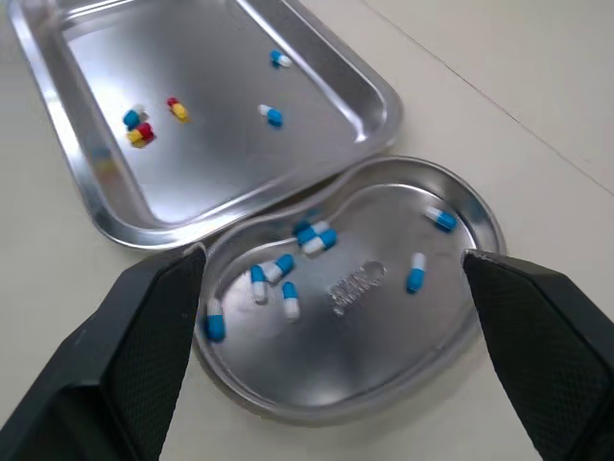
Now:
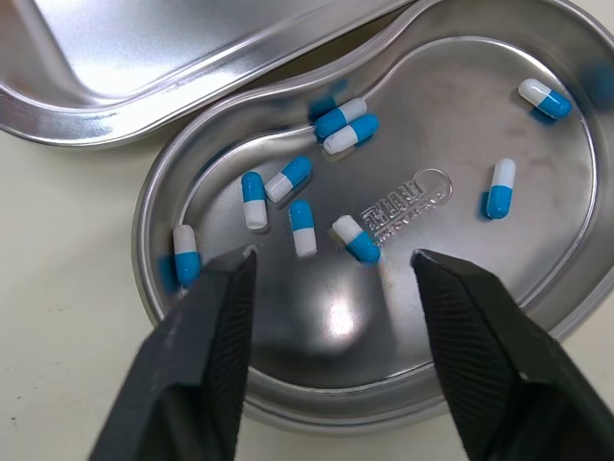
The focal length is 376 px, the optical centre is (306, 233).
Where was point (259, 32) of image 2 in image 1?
[263, 184]
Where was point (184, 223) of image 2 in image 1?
[215, 297]
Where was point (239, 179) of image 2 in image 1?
[248, 269]
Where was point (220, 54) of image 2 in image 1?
[238, 198]
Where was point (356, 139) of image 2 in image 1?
[323, 244]
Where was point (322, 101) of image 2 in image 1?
[301, 222]
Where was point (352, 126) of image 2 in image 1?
[320, 236]
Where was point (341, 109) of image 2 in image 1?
[312, 226]
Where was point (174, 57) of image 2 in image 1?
[210, 200]
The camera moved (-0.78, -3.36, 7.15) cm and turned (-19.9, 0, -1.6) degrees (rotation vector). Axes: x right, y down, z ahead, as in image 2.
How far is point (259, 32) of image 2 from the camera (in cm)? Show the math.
In image 1: (263, 184)
Lens distortion: small
Without the rotation = (263, 184) rotated by (19.9, 0, 1.6) degrees = (262, 37)
Disparity in y = 37 - 32 = 5 px, too small to triangulate
Depth ≈ 14.9 cm
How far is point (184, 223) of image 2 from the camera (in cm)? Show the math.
In image 1: (215, 297)
Lens distortion: small
Without the rotation = (215, 297) rotated by (19.9, 0, 1.6) degrees = (215, 162)
Disparity in y = 162 - 223 = -61 px
Pixels from centre = 162 - 233 = -71 px
Depth = (focal length * move down - pixels from centre * move ahead) / disparity = (376 * (-3.36) - (-71) * 7.15) / (-61) = (-1263.36 - (-507.65)) / (-61) = -755.71 / (-61) = 12.4 cm
